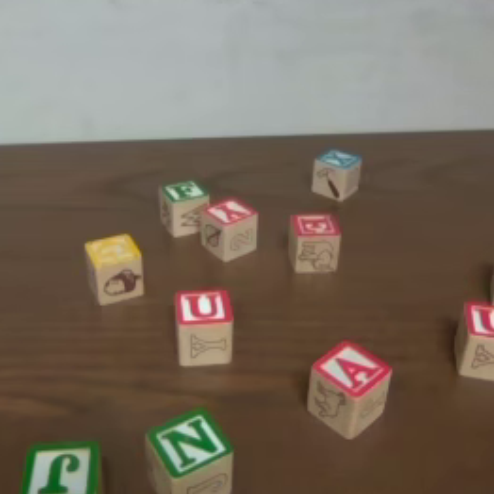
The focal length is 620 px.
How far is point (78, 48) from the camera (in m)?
0.57
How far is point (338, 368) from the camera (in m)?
0.31
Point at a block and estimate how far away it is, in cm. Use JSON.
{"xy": [347, 387], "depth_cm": 29.6}
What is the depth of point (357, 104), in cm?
62.5
